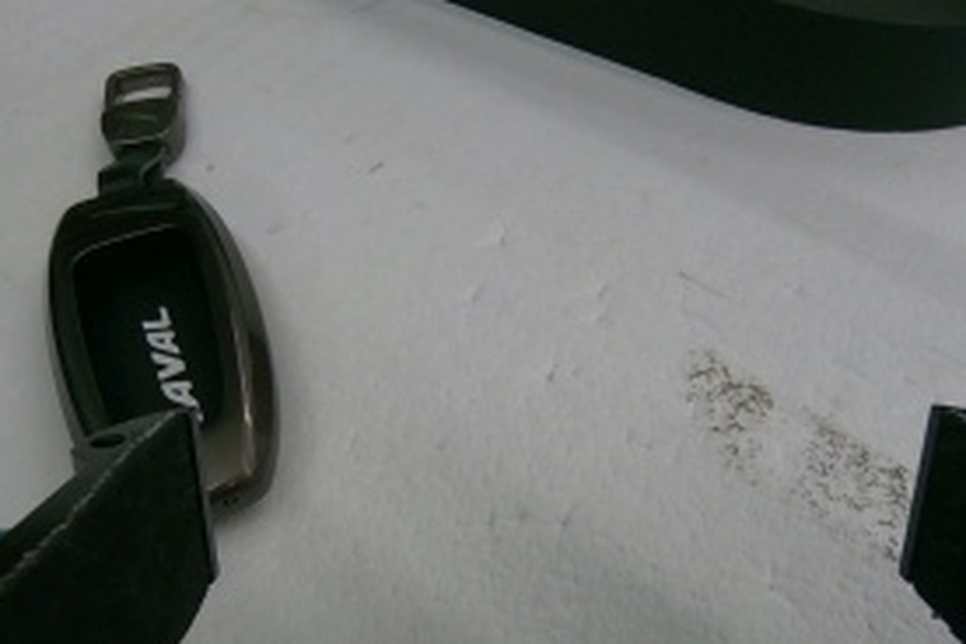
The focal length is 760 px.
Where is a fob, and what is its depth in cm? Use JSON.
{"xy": [152, 306], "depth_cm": 16.1}
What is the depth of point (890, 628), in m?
0.13
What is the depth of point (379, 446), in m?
0.15
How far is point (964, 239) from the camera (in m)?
0.18
